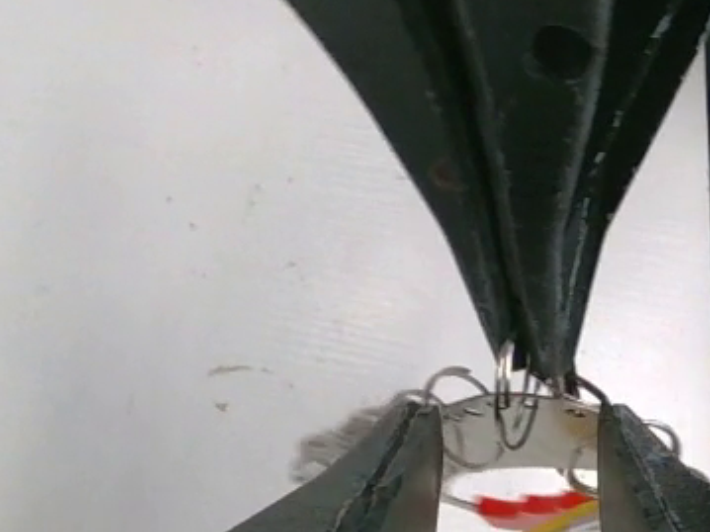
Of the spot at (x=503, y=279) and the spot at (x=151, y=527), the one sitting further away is the spot at (x=151, y=527).
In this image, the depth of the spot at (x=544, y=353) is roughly 158 mm.
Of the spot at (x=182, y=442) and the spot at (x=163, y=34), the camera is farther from the spot at (x=163, y=34).
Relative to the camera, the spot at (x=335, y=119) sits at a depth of 444 mm.
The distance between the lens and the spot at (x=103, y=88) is 437 mm.
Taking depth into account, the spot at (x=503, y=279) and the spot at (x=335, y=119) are 304 mm apart.
